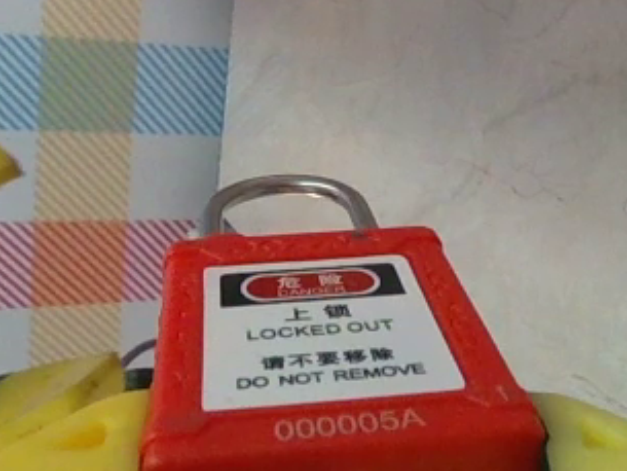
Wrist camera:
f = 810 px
Q1. What is the true 3D distance from the red padlock located at (336, 363) to the point at (75, 330)? (Unit: centimeters)
A1. Around 76.6 centimeters, point to point.

Q2. Compare the point at (48, 371) with the red padlock located at (336, 363): which one is closer to the camera?
A2. That's the red padlock located at (336, 363).

Q3. What's the distance to the point at (603, 3) from the camera position? (Unit: centimeters)
A3. The depth is 28.2 centimeters.

Q4. Give me the depth of the point at (556, 360). (Unit: centimeters)
A4. Its depth is about 31.7 centimeters.

Q5. So which is further, the point at (535, 435) or the point at (510, 107)?
A5. The point at (510, 107), by depth.

Q6. How far back from the lens is the point at (75, 330)? (Unit: centimeters)
A6. 81.1 centimeters from the camera.

